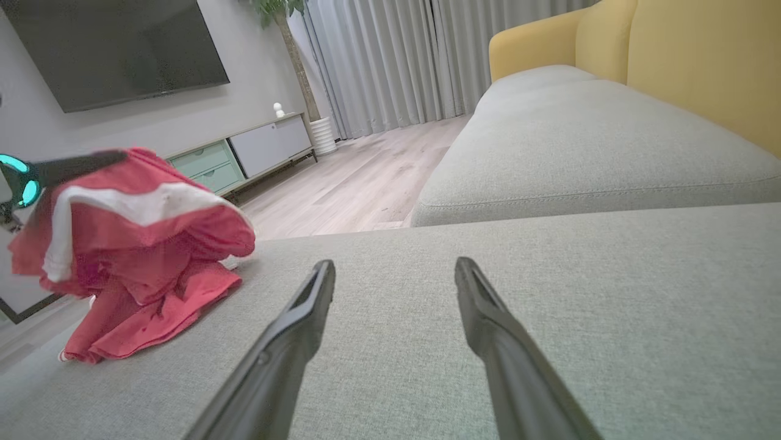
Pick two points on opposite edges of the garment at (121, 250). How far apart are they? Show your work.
Real size ≈ 18.4 cm
Edges: (61, 178), (186, 328)
Size in the image = sqrt((186 - 61)^2 + (328 - 178)^2) = 195 px
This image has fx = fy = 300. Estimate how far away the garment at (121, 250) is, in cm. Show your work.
Distance from the camera = focal length * real size / size in the image = 300 * 18.4 / 195 = 28.3 cm
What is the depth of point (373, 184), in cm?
189.4
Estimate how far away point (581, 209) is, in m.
0.44
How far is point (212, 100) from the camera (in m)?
2.40
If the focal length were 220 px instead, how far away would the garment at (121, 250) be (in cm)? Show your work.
Distance from the camera = focal length * real size / size in the image = 220 * 18.4 / 195 = 20.8 cm
